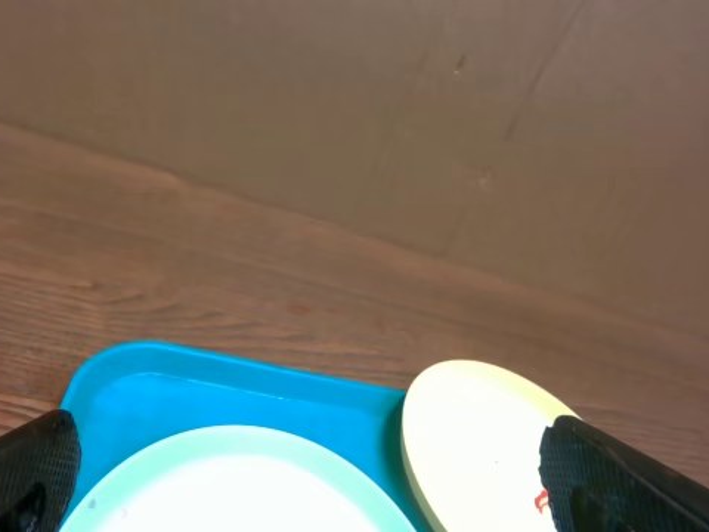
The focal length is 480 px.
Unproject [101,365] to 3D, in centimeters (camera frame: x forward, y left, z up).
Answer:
(27.8, 15.4, -6.1)

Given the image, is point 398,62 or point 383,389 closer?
point 383,389

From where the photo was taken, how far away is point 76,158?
50.8 centimetres

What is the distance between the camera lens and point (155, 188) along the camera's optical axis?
0.53 m

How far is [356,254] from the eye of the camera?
59.0cm

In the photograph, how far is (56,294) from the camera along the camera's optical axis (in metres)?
0.33

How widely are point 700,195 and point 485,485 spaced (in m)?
0.60

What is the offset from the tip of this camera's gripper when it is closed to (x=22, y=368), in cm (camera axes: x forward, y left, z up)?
(17.6, 19.0, -2.8)

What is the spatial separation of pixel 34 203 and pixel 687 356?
87.0cm

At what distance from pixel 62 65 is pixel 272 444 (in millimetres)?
478

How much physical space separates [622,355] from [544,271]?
154 millimetres

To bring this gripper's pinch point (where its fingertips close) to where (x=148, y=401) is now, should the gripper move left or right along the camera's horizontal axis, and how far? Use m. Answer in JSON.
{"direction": "left", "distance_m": 0.119}

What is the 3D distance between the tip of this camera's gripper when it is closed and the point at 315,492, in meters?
0.21

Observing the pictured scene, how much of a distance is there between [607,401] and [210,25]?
0.58 metres

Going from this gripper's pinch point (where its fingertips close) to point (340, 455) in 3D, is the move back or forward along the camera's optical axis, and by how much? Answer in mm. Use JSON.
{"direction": "forward", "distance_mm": 222}

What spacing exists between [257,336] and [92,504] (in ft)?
0.62

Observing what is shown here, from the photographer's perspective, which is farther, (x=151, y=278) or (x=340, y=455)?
(x=151, y=278)

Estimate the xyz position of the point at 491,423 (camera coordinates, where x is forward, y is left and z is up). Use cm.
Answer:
(38.6, -10.6, -12.4)

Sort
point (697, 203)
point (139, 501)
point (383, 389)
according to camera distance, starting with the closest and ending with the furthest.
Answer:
point (139, 501), point (383, 389), point (697, 203)

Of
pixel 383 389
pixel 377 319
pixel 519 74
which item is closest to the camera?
pixel 383 389

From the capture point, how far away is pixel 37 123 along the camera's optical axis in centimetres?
52.2

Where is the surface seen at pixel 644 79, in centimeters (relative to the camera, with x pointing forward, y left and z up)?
(61.7, -35.3, 22.9)

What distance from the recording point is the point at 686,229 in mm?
741

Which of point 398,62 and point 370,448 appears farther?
point 398,62

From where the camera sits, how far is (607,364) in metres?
0.61

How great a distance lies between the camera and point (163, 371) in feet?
1.02

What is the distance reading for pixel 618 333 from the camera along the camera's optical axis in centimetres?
71.5
